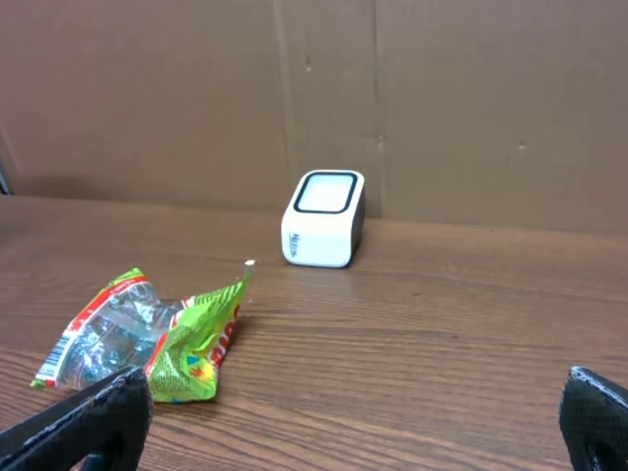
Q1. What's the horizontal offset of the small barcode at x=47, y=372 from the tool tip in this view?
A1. Left: 0.239 metres.

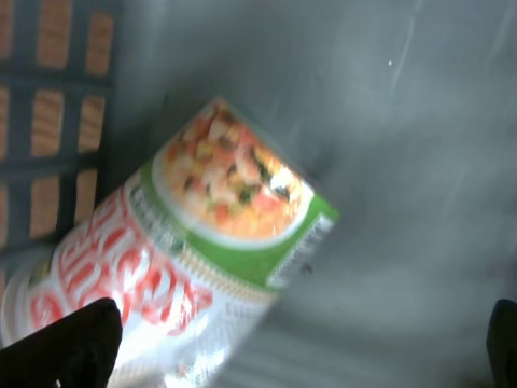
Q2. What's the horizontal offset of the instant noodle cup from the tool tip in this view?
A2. Left: 0.036 metres.

